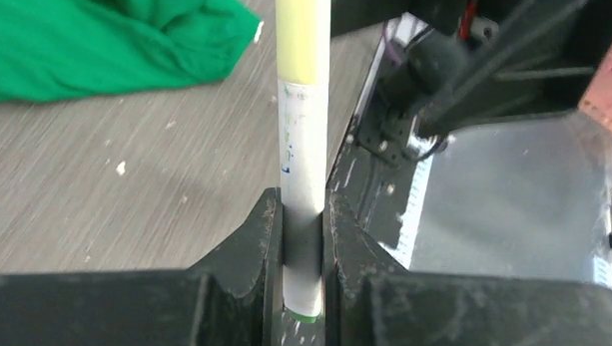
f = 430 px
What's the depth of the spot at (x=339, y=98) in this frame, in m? Estimated at 0.541 metres.
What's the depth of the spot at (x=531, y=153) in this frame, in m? Estimated at 0.695 metres.
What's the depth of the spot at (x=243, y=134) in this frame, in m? Estimated at 0.458 metres.
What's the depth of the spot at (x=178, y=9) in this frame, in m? Estimated at 0.408 metres.
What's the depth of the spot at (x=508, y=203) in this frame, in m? Estimated at 0.626 metres.
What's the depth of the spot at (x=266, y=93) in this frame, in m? Estimated at 0.489 metres.
